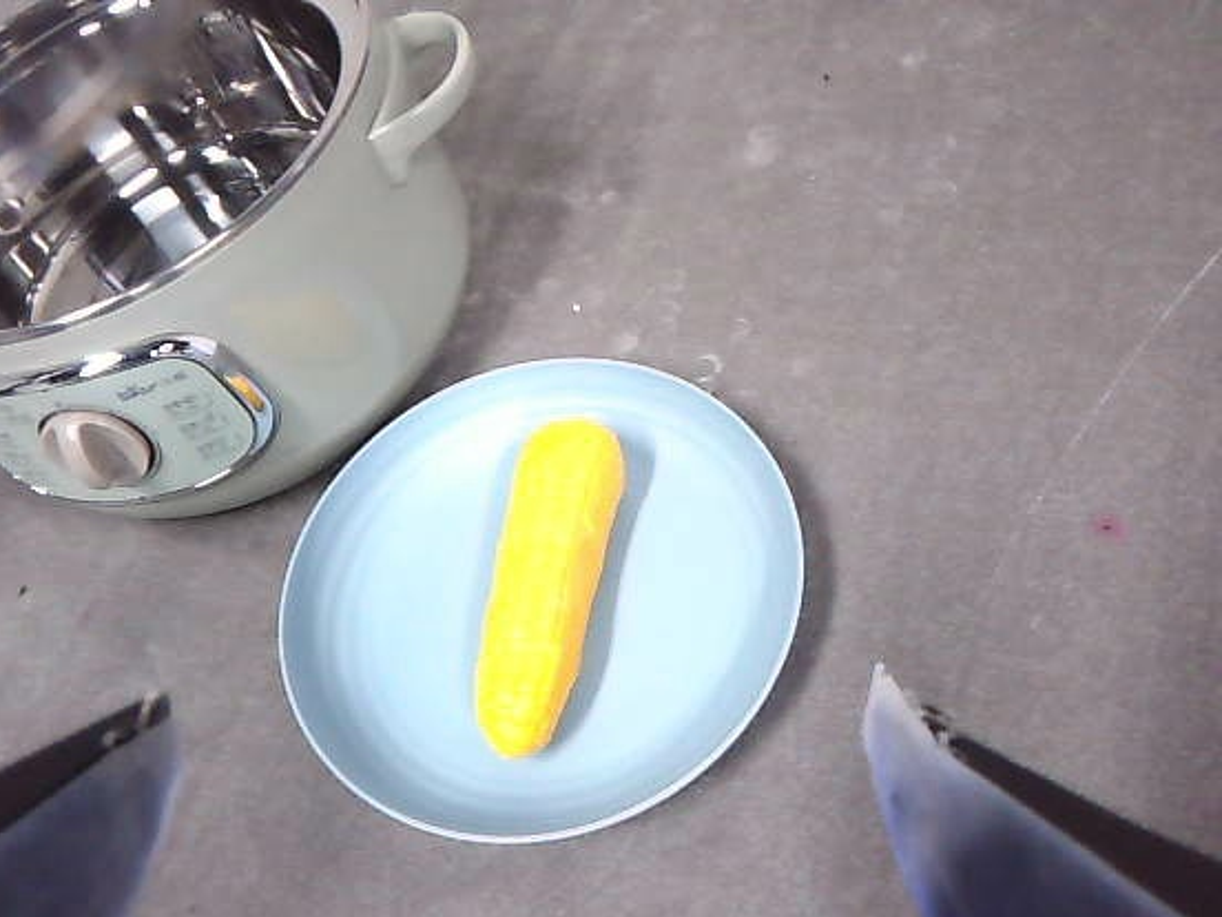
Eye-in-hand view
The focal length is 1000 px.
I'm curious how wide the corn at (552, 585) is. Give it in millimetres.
37 mm.
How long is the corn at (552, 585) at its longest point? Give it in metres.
0.129 m.
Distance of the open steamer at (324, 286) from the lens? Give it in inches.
14.6 in.
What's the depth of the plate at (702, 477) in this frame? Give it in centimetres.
38.8 cm.
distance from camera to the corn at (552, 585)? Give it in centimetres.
34.7 cm.
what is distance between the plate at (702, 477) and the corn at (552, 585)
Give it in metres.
0.082 m.
